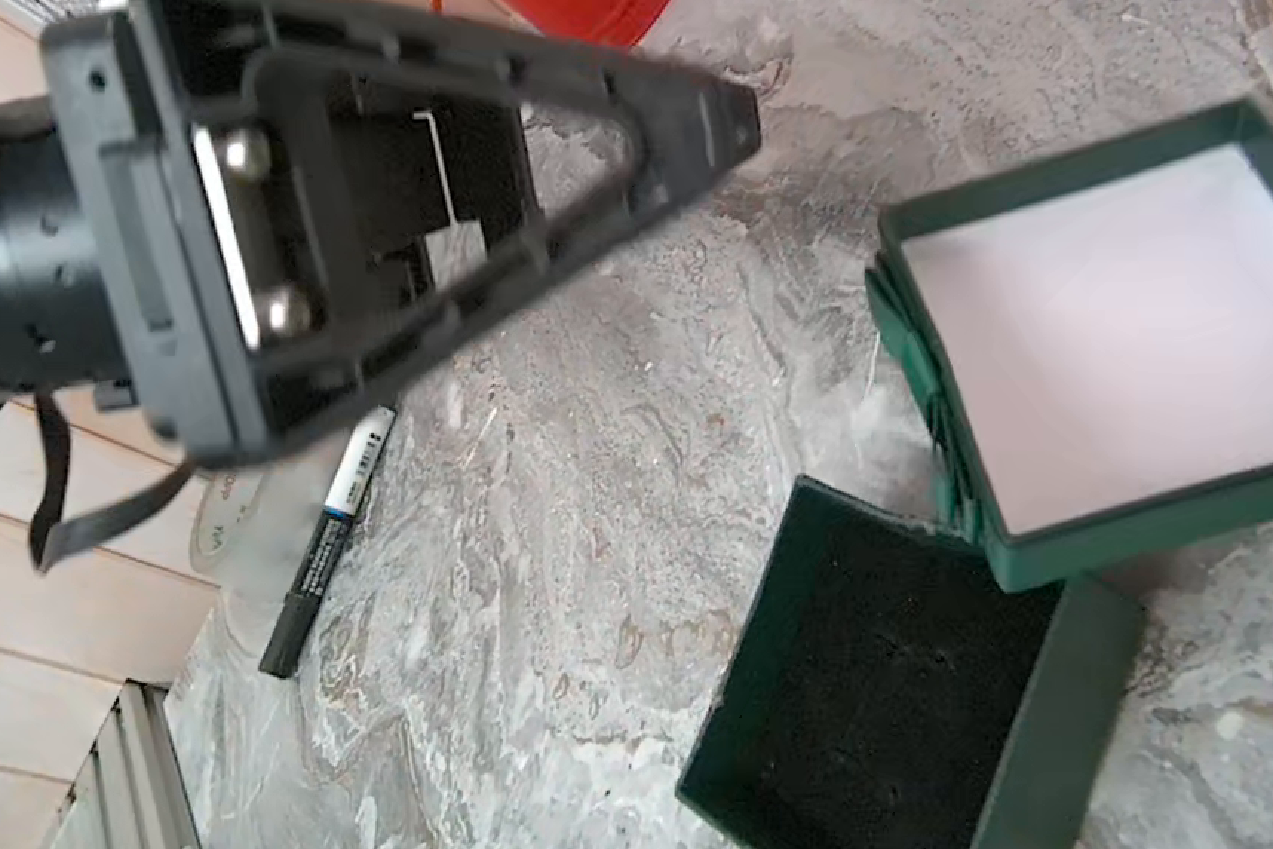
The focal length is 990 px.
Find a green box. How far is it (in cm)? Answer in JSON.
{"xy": [911, 722], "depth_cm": 22.6}
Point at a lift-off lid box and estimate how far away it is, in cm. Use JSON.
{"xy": [1178, 370], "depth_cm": 19.5}
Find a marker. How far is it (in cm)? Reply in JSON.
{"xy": [278, 667], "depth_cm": 50.1}
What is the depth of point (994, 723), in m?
0.21
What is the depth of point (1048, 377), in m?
0.20
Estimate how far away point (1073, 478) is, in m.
0.19
